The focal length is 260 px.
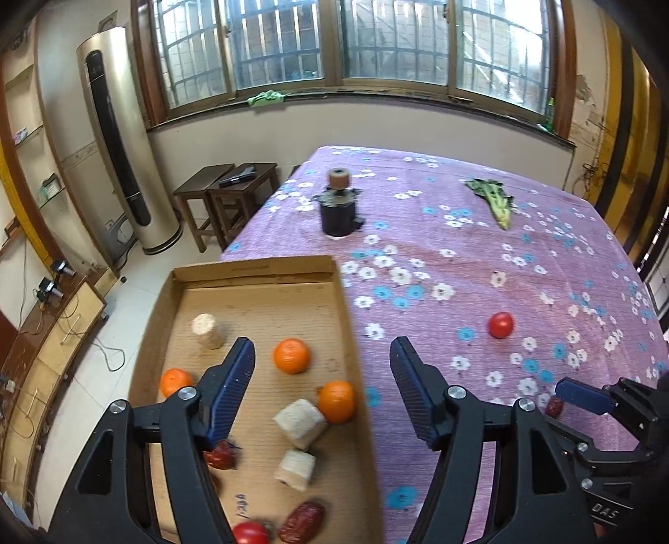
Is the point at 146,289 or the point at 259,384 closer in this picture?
the point at 259,384

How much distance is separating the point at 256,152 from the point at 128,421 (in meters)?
1.588

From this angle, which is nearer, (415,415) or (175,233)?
(415,415)

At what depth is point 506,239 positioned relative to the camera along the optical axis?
35.4cm

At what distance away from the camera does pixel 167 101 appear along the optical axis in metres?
1.352

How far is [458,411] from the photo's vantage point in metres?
0.064

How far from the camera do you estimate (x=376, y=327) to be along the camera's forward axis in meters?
0.270

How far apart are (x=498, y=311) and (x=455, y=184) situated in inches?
13.83

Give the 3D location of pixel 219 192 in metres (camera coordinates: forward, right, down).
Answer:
(1.229, -0.534, -0.429)

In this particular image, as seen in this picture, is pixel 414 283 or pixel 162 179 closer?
pixel 414 283

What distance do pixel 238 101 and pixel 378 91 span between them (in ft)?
2.710

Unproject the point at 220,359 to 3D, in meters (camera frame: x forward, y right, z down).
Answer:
(0.238, -0.103, 0.086)

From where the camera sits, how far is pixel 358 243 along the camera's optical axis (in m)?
0.371

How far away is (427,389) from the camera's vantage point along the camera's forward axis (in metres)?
0.076

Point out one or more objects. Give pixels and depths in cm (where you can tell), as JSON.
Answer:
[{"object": "red date", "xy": [554, 407]}, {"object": "brown lid", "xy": [339, 180], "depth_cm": 34.6}, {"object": "green leafy vegetable", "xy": [496, 201], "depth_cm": 41.0}, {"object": "loose red tomato", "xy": [501, 324], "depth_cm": 22.8}, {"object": "cardboard tray", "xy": [345, 327], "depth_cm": 25.0}, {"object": "small tomato", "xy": [250, 532]}]

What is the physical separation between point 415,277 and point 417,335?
8.1 centimetres

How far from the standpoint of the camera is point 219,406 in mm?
72

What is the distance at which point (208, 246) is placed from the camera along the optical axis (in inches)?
65.41
